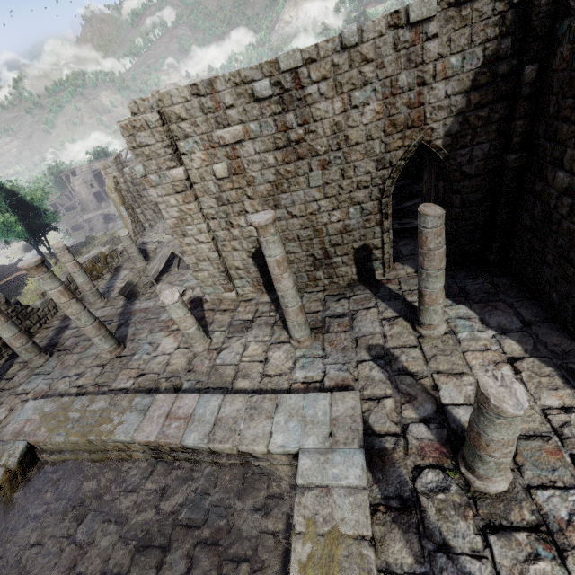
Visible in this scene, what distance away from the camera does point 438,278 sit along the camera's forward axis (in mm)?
6441

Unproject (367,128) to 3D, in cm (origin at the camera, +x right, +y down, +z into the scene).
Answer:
(213, -420, 762)

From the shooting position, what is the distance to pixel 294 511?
4809mm

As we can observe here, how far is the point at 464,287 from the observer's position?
858 centimetres

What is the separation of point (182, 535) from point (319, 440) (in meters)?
3.12

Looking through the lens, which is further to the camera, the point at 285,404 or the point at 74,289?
the point at 74,289

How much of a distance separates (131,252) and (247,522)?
49.3 ft

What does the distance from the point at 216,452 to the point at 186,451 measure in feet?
2.73

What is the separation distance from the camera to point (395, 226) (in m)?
12.1

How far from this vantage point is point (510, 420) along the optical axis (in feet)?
11.8

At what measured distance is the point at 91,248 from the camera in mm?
30125

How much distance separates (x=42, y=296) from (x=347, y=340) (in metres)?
15.2

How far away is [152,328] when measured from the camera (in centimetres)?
1106

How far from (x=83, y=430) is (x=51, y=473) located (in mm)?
1337

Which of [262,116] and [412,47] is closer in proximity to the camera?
[412,47]

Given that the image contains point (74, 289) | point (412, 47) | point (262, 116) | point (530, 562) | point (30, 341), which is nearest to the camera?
point (530, 562)

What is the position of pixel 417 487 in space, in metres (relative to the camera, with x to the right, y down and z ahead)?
(2.22, 3.41, 4.91)

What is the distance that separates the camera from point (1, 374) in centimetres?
1109

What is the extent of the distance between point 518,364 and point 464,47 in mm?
7130

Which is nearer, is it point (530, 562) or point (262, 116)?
point (530, 562)

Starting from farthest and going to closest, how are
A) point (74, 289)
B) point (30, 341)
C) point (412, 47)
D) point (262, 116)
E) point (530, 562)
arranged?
1. point (74, 289)
2. point (30, 341)
3. point (262, 116)
4. point (412, 47)
5. point (530, 562)

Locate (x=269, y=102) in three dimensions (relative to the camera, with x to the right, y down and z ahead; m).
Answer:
(-0.49, -4.86, 7.57)

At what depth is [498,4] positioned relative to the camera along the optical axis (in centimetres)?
602
